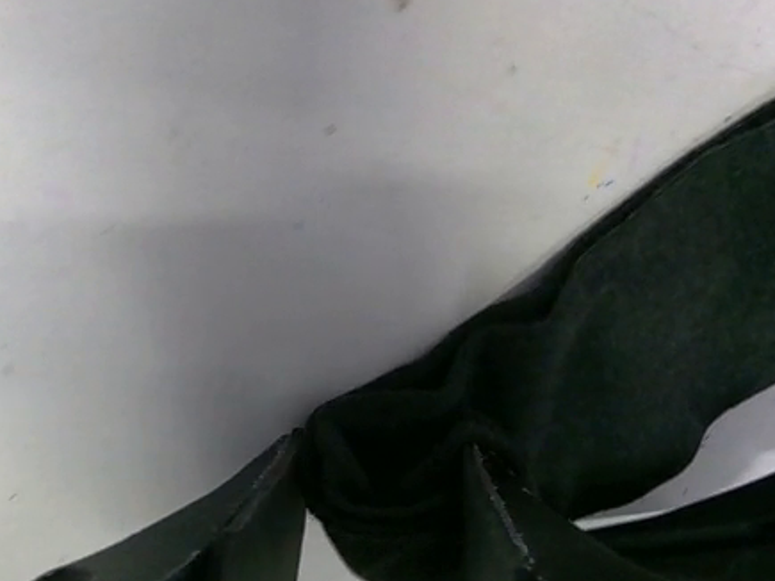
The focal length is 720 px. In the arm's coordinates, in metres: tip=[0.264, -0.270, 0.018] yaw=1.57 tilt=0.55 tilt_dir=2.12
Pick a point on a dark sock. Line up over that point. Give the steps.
Dark sock: at (704, 289)
Spot straight below the gripper: (365, 430)
Error right in the picture ≈ 0.093 m
Error up in the picture ≈ 0.015 m
Picture right, in the arm's axes = (cos(yaw), sin(yaw)) = (cos(1.57), sin(1.57)) = (0.001, 1.000)
Picture up, in the arm's axes = (-sin(yaw), cos(yaw)) = (-1.000, 0.001)
Move = error right · picture right + error up · picture up = 0.093 · (0.001, 1.000) + 0.015 · (-1.000, 0.001) = (-0.015, 0.093) m
Target = tip + move = (0.264, -0.270) + (-0.015, 0.093) = (0.249, -0.177) m
Distance to move = √((-0.015)² + 0.093²) = 0.094 m
Lined up already (within 0.02 m)? 0.094 ≥ 0.02, so no
